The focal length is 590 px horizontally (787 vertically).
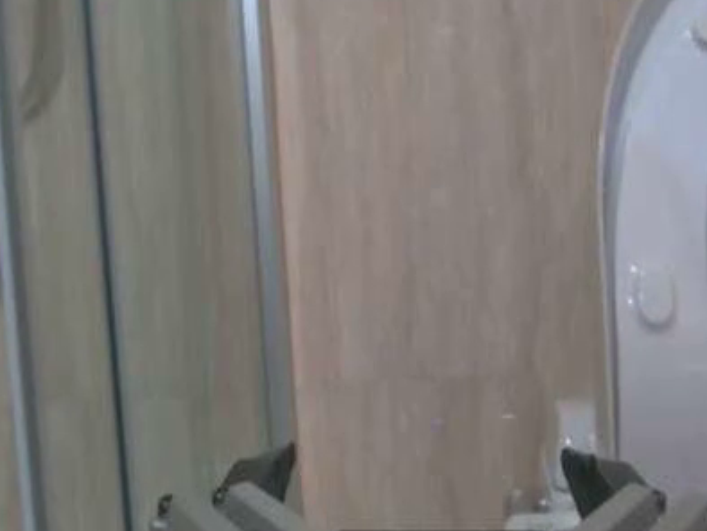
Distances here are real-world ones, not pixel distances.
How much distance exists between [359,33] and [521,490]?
58.4 centimetres

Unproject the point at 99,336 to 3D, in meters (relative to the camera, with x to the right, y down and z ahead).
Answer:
(-0.219, 0.046, 0.523)

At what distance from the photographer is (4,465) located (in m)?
1.012

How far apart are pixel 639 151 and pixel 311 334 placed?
0.552 metres

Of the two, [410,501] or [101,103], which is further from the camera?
[410,501]

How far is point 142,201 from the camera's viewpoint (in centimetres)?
61.2

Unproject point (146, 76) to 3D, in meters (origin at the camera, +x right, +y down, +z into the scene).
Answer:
(-0.218, -0.151, 0.639)

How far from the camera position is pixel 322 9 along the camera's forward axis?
924 millimetres

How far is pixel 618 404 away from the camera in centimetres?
47.7

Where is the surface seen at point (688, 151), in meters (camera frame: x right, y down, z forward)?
(0.305, -0.078, 0.500)

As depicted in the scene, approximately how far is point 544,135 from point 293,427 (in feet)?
1.685

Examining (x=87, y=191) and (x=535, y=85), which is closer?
(x=87, y=191)

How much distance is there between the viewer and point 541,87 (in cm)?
85.9

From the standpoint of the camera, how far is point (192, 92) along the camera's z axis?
0.749 m

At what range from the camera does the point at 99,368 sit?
20.43 inches

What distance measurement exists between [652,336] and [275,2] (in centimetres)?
70.3

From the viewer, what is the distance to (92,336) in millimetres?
518

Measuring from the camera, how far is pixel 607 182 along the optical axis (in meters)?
0.517

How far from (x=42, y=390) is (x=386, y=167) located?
55.1cm

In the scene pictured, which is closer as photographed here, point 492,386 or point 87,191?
point 87,191

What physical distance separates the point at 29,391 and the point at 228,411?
32.4 cm
